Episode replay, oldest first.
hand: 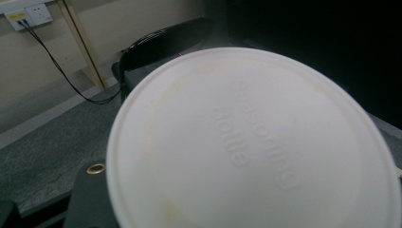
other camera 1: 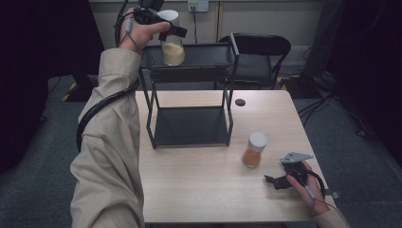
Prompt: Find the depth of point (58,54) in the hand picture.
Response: around 1.4 m

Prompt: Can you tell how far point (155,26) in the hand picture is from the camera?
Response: around 1.6 m

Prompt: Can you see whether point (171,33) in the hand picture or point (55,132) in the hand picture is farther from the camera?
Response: point (55,132) in the hand picture

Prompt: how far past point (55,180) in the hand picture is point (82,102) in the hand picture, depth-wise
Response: around 0.4 m

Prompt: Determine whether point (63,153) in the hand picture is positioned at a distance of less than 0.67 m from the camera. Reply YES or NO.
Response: NO

